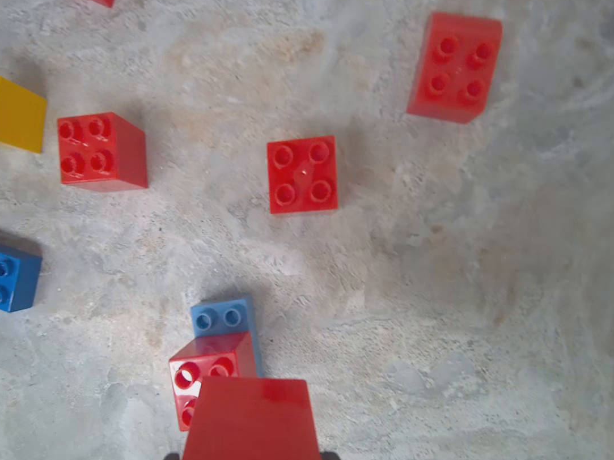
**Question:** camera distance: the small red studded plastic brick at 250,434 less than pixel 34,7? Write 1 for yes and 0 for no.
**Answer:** 1

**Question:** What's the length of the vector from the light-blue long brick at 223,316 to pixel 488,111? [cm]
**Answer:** 17.2

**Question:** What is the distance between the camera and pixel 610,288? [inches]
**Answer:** 8.6

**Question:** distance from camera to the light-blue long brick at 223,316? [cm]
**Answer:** 19.7

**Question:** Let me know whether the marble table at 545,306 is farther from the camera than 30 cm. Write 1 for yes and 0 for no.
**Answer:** 0

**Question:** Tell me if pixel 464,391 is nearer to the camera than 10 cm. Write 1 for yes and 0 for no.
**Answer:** 0

